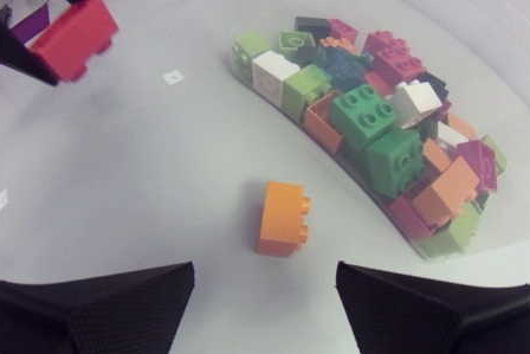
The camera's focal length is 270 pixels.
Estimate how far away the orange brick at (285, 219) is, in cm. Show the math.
True span ≈ 2.2 cm
Edge pixels: (260, 216), (304, 222)
Span in pixels = √((304 − 260)² + (222 − 216)²) = 44 px
Depth = focal length × true span ÷ span in pixels = 270 × 2.2 ÷ 44 = 13.5 cm
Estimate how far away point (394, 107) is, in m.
0.107
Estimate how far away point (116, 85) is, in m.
0.208
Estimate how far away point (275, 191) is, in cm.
13.7
